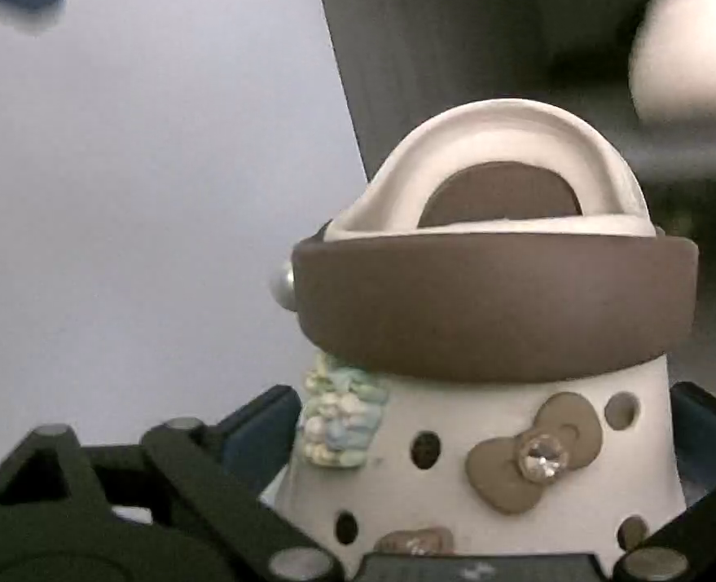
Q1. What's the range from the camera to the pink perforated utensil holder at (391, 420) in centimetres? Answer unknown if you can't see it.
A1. unknown

